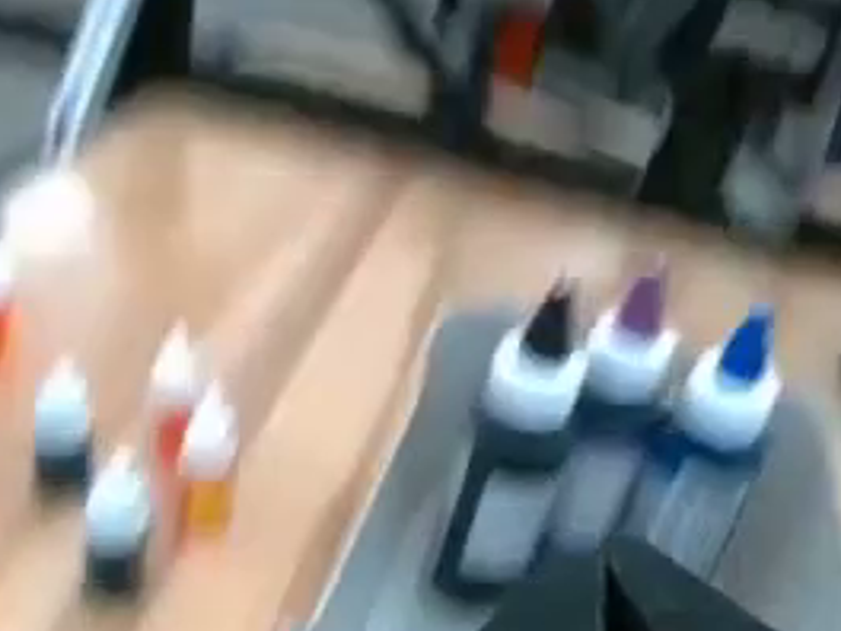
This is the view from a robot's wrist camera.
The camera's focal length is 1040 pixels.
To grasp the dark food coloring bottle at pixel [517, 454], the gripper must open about one inch.
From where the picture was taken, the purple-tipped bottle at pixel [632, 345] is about thirteen inches away.
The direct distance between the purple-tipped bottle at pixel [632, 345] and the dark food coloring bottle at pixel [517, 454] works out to two inches.
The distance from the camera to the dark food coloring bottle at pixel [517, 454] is twelve inches.
